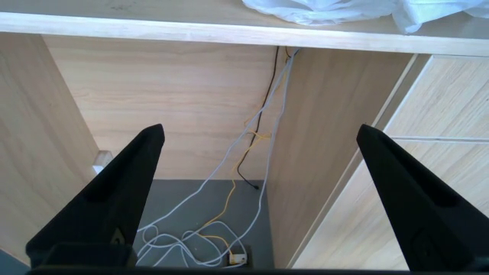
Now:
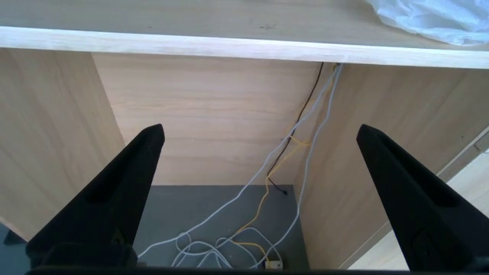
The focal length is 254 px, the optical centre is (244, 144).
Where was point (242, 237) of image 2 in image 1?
[209, 231]
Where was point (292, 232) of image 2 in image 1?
[255, 226]
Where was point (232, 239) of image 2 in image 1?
[199, 232]
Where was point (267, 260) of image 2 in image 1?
[231, 253]
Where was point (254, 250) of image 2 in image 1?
[218, 243]
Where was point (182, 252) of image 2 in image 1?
[148, 244]
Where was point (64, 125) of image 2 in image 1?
[11, 113]
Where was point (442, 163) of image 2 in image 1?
[355, 149]
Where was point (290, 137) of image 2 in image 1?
[251, 130]
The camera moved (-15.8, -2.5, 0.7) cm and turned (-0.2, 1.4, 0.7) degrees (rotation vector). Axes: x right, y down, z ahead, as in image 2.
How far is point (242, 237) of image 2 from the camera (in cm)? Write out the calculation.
In image 1: (209, 231)
Lens distortion: small
With the camera's turn undone = (209, 231) rotated by (0.2, -1.4, -0.7) degrees = (204, 231)
Shift in x = 204 - 242 = -38 px
Pixels from centre = 204 - 244 = -40 px
Depth = (focal length * move right - pixels from centre * move ahead) / shift = (254 * (-15.8) - (-40) * 0.7) / (-38) = (-4013.2 - (-28)) / (-38) = -3985.2 / (-38) = 104.9 cm
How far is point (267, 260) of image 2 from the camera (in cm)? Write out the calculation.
In image 1: (231, 253)
Lens distortion: small
With the camera's turn undone = (231, 253) rotated by (0.2, -1.4, -0.7) degrees = (226, 252)
Shift in x = 226 - 267 = -41 px
Pixels from centre = 226 - 244 = -18 px
Depth = (focal length * move right - pixels from centre * move ahead) / shift = (254 * (-15.8) - (-18) * 0.7) / (-41) = (-4013.2 - (-12.6)) / (-41) = -4000.6 / (-41) = 97.6 cm
